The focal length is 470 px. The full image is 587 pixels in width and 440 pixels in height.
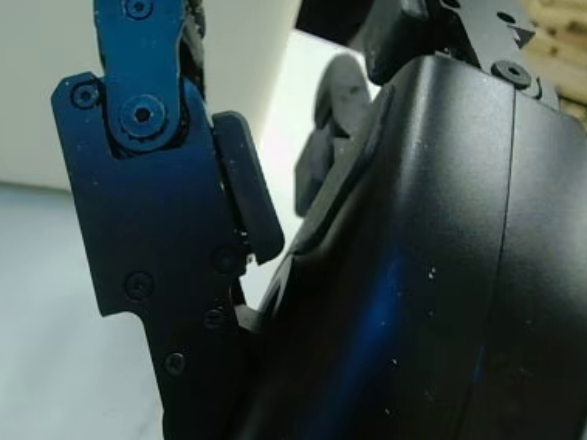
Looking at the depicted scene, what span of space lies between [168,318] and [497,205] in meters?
0.049

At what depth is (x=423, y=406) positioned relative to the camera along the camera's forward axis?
0.056 m

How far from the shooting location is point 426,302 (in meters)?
0.058

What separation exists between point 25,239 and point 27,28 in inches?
4.26

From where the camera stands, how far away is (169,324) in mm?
70

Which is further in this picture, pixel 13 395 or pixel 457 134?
pixel 13 395

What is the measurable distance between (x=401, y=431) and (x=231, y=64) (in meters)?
0.183

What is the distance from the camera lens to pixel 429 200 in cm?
6.2

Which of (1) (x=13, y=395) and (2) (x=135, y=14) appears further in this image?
(1) (x=13, y=395)

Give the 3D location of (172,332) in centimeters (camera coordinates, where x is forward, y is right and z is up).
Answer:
(7.0, -1.8, -1.6)

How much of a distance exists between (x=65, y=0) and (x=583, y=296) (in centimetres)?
20.9

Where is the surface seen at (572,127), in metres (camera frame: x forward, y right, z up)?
(0.075, 0.045, 0.015)

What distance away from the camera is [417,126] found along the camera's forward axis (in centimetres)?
6.6

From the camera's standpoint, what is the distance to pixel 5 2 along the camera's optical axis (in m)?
0.182

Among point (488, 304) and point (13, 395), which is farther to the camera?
point (13, 395)

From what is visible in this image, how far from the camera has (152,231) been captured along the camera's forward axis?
6.9 cm

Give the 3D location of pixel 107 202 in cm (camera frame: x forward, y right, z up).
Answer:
(6.8, -2.8, 0.3)

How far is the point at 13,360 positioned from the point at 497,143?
0.674 feet

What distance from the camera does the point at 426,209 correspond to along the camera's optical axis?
0.201ft

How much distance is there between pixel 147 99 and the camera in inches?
2.64

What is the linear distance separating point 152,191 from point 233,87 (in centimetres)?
15.8
